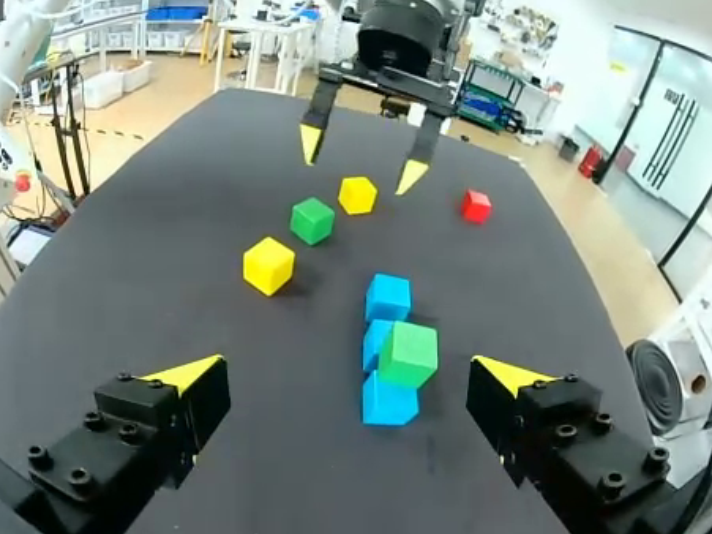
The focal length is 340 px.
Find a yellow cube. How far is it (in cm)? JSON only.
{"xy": [267, 263], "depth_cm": 25.4}
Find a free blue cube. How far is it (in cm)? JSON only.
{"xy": [387, 302], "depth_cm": 25.7}
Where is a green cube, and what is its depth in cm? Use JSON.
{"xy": [408, 359], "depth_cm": 18.6}
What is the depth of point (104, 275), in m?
0.23
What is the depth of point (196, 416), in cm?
7.5
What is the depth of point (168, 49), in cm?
346.3
